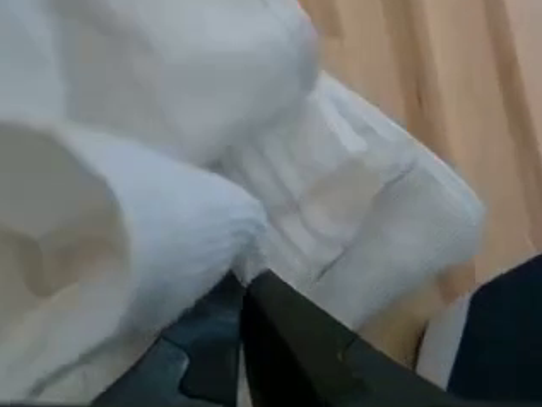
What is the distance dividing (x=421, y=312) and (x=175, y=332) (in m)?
0.177

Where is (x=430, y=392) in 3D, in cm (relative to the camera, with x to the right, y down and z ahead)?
(1.7, 2.1, 6.5)

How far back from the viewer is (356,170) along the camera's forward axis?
164mm

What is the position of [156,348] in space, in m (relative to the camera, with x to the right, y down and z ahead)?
(-0.015, 0.018, 0.069)

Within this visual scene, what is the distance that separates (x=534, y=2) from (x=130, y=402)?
1.007ft

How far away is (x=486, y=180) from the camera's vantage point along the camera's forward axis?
260 millimetres

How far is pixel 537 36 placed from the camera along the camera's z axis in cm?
29.3

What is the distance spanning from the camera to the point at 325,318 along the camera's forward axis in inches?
3.26

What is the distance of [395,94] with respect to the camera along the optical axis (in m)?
0.256

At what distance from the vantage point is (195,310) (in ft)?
0.271

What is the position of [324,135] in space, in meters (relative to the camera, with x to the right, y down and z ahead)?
(0.015, -0.020, 0.165)

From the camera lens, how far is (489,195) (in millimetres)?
259

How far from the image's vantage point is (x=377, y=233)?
16.5 cm

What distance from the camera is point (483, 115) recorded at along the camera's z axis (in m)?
0.269

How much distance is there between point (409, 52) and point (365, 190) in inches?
4.99
